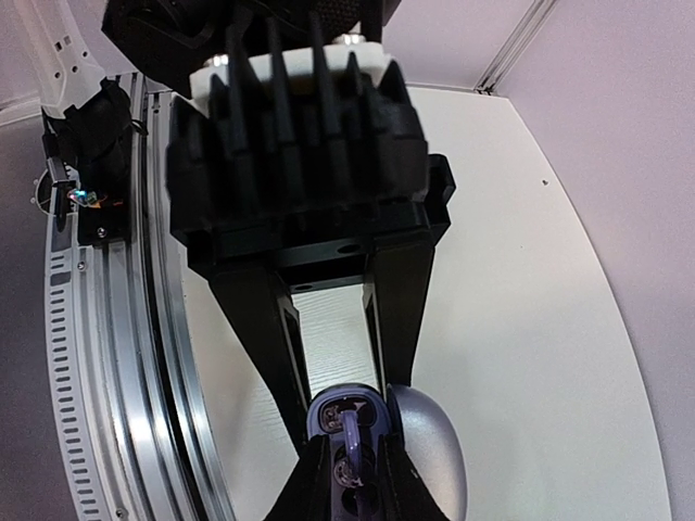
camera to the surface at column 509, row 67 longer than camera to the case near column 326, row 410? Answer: Yes
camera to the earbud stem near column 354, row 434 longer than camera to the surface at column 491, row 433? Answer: No
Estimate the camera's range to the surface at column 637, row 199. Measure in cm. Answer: About 50.7 cm
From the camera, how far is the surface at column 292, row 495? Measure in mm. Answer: About 63 mm
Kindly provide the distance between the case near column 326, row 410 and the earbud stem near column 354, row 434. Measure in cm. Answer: About 1.3 cm
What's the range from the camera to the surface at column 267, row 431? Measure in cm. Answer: About 34.8 cm
